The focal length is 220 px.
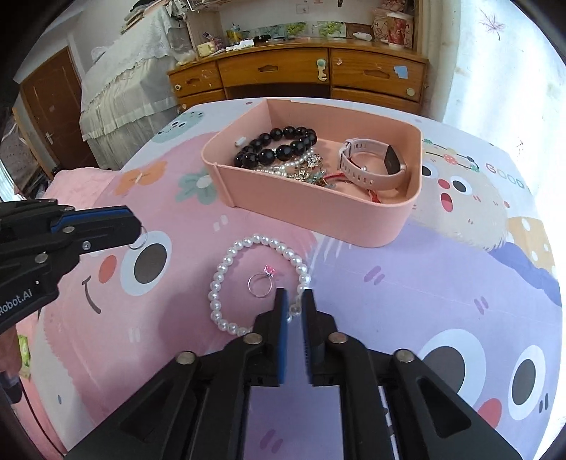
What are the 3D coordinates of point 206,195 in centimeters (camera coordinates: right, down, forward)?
(-8.7, -4.8, 20.1)

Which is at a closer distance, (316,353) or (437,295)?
(316,353)

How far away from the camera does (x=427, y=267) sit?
0.137m

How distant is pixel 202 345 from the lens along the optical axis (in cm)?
12.5

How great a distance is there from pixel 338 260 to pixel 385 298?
4.2 centimetres

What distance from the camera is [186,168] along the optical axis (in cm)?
23.6

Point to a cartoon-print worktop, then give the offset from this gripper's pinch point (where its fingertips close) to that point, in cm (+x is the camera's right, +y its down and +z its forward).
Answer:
(442, 269), offset (10.9, -1.7, 0.5)

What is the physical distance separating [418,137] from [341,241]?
12.1 centimetres

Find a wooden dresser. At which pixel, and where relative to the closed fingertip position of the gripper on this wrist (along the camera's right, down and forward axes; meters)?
(293, 76), offset (-0.001, -0.673, 0.521)

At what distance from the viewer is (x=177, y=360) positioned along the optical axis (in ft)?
0.199

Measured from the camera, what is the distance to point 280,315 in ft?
0.303

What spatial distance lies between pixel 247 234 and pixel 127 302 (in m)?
0.128

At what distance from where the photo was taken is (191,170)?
0.232 m

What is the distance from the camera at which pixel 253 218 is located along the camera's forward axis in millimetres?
178

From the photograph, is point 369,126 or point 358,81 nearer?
point 369,126

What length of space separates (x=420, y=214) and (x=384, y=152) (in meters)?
0.074

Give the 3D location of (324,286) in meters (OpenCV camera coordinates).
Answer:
(0.020, 0.028, 0.140)

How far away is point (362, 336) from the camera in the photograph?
4.68 inches

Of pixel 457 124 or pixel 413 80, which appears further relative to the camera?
pixel 413 80
